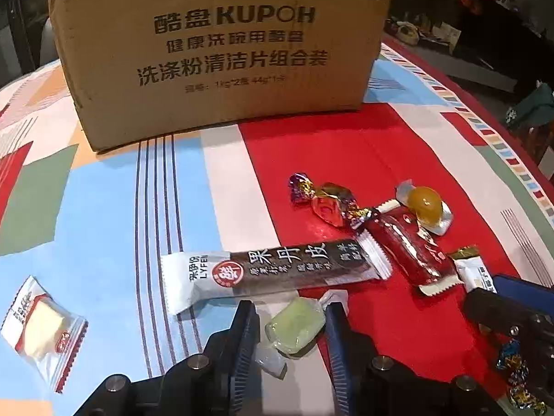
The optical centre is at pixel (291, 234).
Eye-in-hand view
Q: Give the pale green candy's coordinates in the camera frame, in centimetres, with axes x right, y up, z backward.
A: (0.1, -3.9, -11.8)
